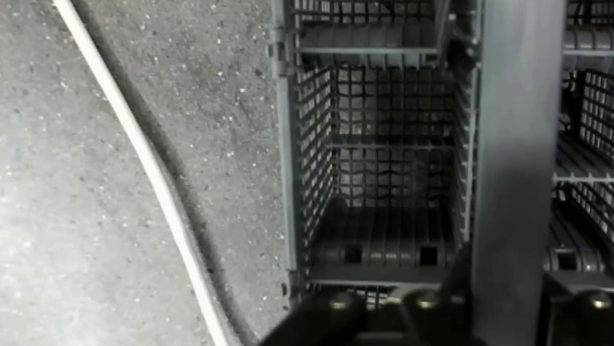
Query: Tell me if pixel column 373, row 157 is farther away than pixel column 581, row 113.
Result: yes
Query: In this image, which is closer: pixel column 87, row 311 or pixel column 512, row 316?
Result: pixel column 512, row 316
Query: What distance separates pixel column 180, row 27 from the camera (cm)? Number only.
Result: 39.1
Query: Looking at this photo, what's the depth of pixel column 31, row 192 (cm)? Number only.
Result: 44.6
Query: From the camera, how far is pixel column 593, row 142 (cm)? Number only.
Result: 28.0
